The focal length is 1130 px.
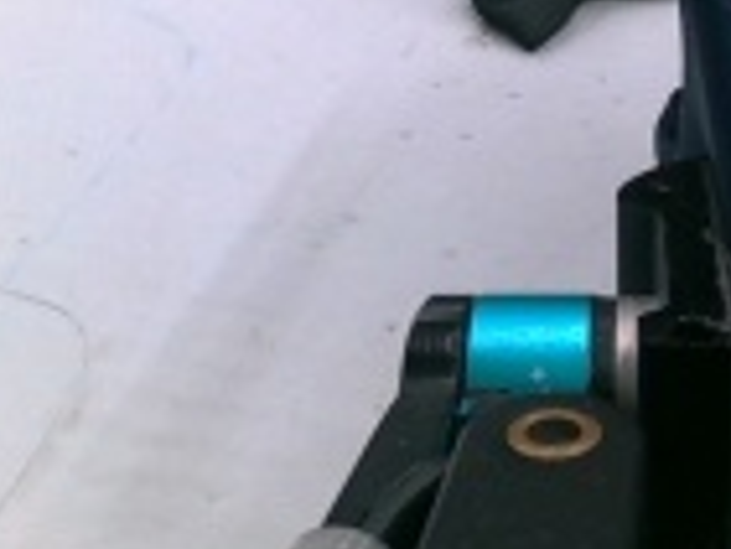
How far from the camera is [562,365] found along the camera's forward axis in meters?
0.08

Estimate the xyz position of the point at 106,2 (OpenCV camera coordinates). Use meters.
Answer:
(-0.089, -0.097, 0.424)

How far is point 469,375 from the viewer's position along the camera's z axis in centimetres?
8.5

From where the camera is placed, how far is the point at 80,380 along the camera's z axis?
0.997 ft

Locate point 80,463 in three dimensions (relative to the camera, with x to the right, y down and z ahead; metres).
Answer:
(-0.063, 0.043, 0.287)

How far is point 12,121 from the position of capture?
0.38 meters

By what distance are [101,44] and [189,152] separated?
0.07 m

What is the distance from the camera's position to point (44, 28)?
413mm

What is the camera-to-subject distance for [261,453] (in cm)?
28.5

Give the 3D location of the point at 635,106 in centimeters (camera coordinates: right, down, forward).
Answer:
(9.3, -5.8, 37.9)

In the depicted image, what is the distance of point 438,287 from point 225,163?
0.08 metres

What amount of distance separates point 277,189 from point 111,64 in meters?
0.08

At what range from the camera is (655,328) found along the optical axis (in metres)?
0.08

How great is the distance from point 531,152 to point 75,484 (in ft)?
0.55

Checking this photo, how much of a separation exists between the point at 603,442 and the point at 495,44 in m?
0.35

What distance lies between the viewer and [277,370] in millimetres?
304

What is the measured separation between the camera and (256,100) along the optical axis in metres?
0.38

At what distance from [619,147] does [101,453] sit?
181mm
